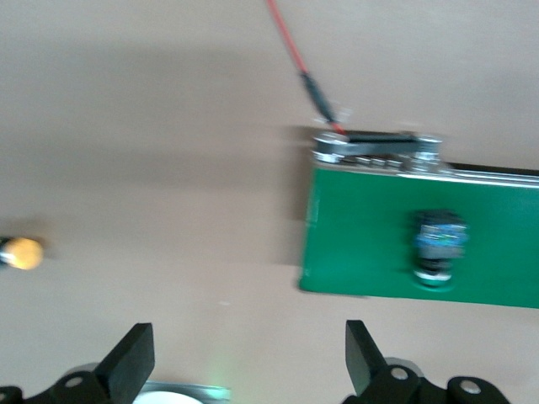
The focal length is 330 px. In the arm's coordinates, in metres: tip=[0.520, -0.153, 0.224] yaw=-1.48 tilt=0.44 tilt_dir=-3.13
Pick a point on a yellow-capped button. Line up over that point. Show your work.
Yellow-capped button: at (21, 252)
Where the gripper would land: (269, 156)
Error right in the image ≈ -0.316 m
Error up in the image ≈ -0.118 m
Image right, in the arm's axes = (cos(yaw), sin(yaw)) = (cos(-1.48), sin(-1.48)) = (0.091, -0.996)
Image up, in the arm's axes = (-sin(yaw), cos(yaw)) = (0.996, 0.091)
Move = error right · image right + error up · image up = -0.316 · (0.091, -0.996) + (-0.118) · (0.996, 0.091) = (-0.146, 0.304) m
Target = tip + move = (0.520, -0.153) + (-0.146, 0.304) = (0.374, 0.151) m
Distance to move = √((-0.146)² + 0.304²) = 0.337 m
Lined up already (within 0.02 m)? 0.337 ≥ 0.02, so no
